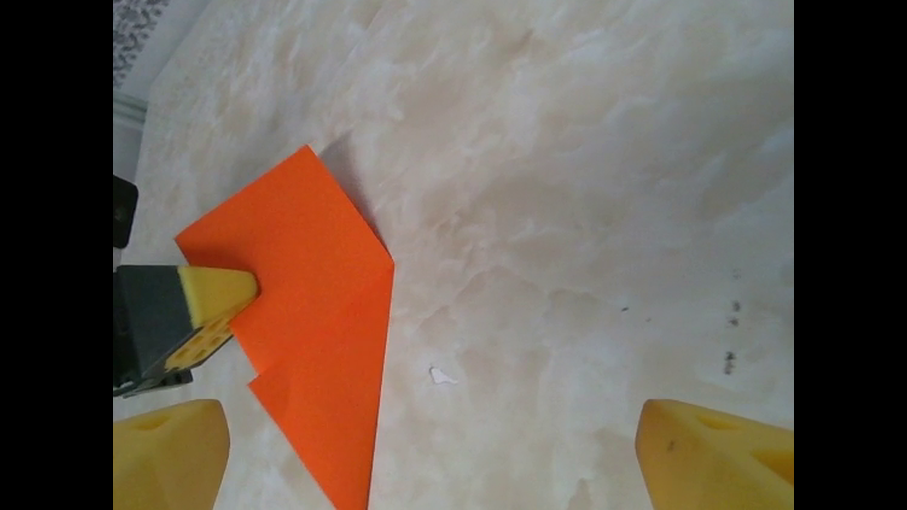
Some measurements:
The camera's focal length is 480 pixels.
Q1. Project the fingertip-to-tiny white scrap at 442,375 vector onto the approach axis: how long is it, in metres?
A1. 0.094 m ahead.

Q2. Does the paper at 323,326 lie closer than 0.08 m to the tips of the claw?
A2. no

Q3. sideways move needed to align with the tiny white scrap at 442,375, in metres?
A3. About 0.005 m to the right, I think.

